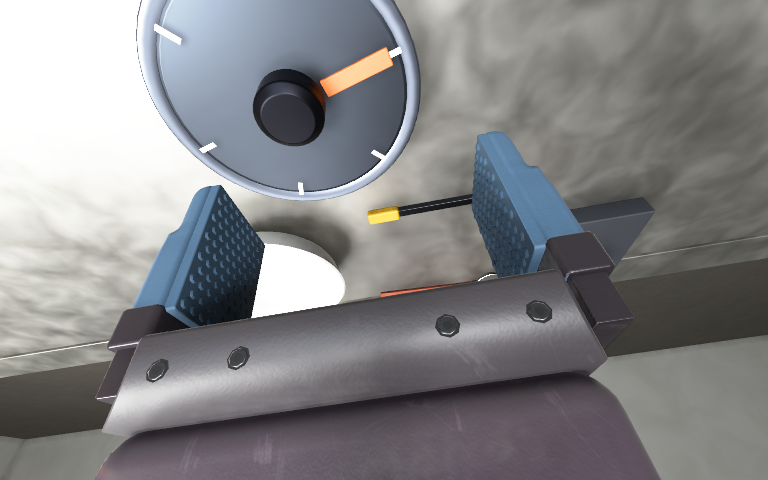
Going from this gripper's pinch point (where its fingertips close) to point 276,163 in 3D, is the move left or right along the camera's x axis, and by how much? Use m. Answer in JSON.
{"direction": "left", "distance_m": 0.079}

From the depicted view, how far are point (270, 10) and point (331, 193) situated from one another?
143 millimetres

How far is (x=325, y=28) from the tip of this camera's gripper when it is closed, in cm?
13.3

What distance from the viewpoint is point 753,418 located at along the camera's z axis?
2730 mm

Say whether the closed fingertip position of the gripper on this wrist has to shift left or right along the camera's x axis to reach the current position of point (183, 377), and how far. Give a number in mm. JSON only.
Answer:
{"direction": "left", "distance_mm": 30}

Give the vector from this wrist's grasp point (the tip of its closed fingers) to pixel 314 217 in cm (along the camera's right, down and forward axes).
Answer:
(-6.7, -0.8, 22.4)

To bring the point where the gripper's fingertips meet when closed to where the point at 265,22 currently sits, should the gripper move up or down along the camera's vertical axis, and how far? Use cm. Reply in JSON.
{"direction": "up", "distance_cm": 11.3}

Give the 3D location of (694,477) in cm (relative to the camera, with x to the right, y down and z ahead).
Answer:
(250.7, 191.8, 255.9)

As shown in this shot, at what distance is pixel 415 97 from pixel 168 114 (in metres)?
0.177

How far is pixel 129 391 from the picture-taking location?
6.4 centimetres

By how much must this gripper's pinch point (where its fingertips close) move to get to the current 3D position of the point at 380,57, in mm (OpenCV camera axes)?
(9, -102, 77)

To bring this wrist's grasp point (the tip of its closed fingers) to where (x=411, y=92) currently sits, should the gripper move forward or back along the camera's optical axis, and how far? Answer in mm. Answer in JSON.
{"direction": "forward", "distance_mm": 100}

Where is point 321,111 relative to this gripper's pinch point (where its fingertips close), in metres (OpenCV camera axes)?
(-0.032, -0.070, 0.086)

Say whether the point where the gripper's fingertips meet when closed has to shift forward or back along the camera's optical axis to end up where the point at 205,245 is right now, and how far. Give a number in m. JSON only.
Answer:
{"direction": "back", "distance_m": 0.027}

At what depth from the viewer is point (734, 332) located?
9.729ft

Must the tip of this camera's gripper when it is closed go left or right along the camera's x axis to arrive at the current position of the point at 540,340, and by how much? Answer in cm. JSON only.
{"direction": "right", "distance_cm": 4.0}

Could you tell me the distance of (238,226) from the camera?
0.409 ft

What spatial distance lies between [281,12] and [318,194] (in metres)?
0.142

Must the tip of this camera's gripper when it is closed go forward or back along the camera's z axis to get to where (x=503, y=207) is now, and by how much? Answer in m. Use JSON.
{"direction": "back", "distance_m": 0.035}

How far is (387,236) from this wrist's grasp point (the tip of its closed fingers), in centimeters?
26.1
